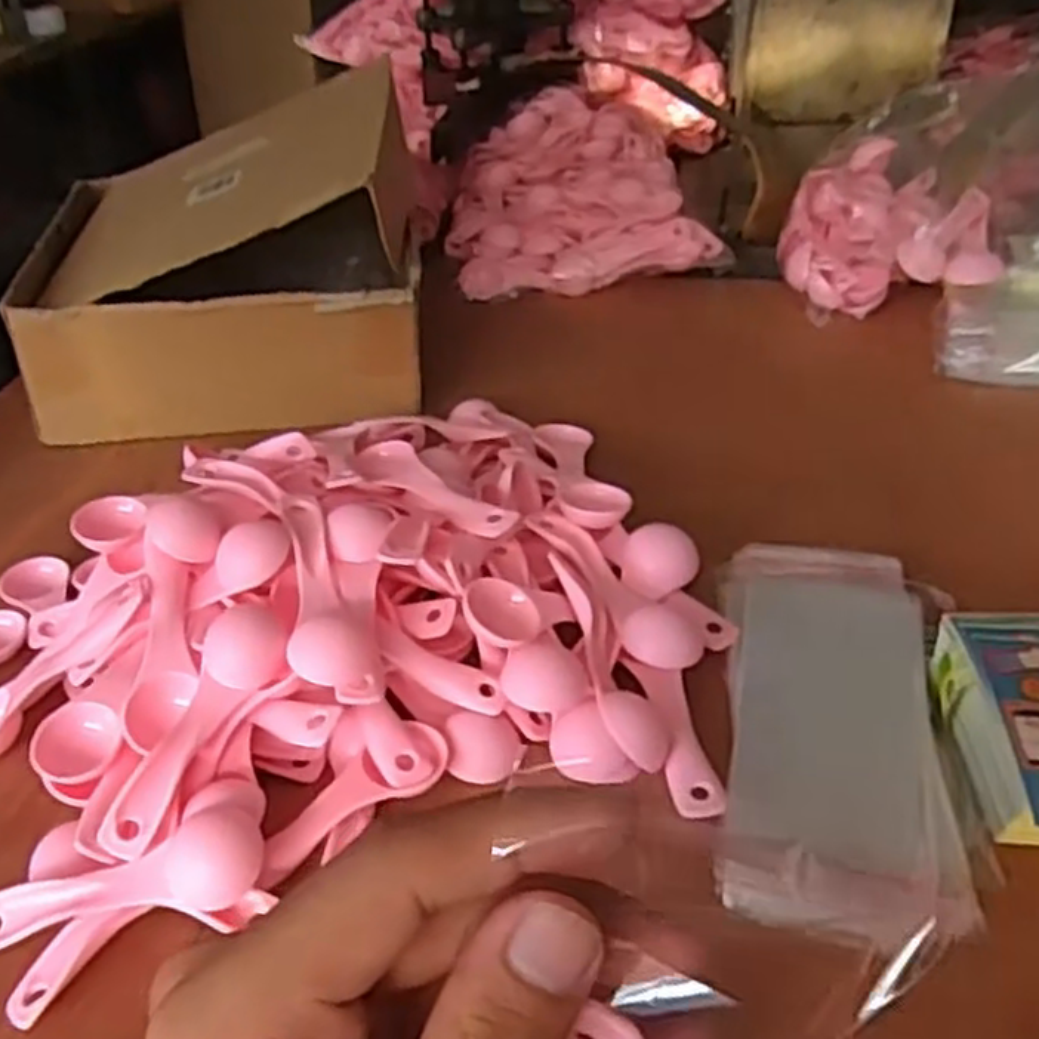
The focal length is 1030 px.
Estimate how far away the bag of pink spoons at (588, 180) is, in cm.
94.2
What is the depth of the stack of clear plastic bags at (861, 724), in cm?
44.8
